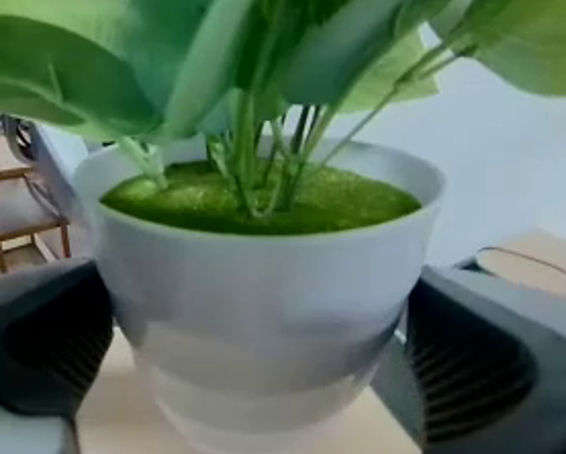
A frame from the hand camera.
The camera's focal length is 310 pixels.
The white pot located at (260,277) or the point at (368,162): which one is nearer the camera?
the white pot located at (260,277)
How far is the point at (92,221) from me, looking through this camera?
approximately 5.7 centimeters
Need depth of the point at (262,403) from the camera.
approximately 7.1 centimeters
From the camera, how far is the point at (432,352)?
approximately 7.8 centimeters
Depth to the point at (432,367), please.
approximately 7.9 centimeters
